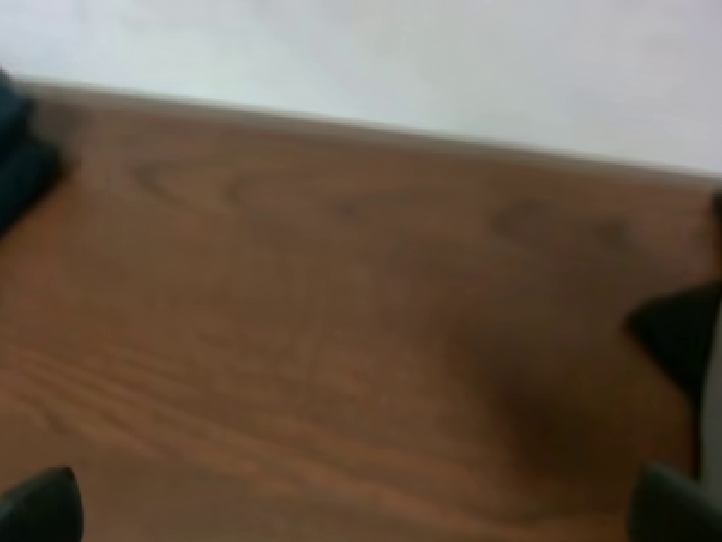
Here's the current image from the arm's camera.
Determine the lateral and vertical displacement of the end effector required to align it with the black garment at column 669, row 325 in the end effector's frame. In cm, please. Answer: Right 23.2 centimetres, down 10.9 centimetres
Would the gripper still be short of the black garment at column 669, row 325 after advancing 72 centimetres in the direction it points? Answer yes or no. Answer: No
